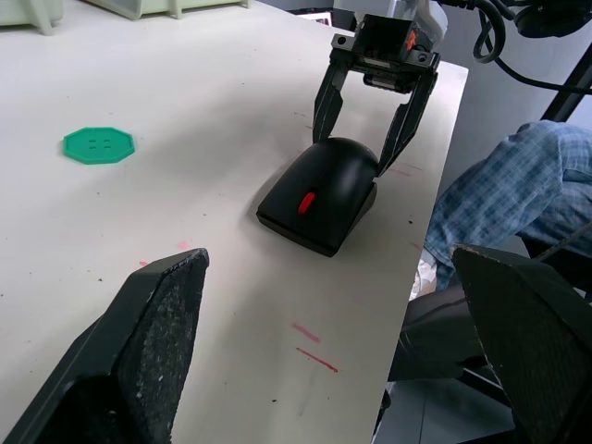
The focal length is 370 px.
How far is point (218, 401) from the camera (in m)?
0.148
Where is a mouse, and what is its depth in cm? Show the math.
Position in the image: (326, 191)
Edges: (289, 166), (359, 219)
Apparent span = √((359 - 289)² + (219 - 166)²) = 88 px
True span ≈ 6.2 cm
Depth = focal length · true span / apparent span = 370 · 6.2 / 88 = 26.1 cm
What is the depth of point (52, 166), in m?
0.237
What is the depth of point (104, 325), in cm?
6.3
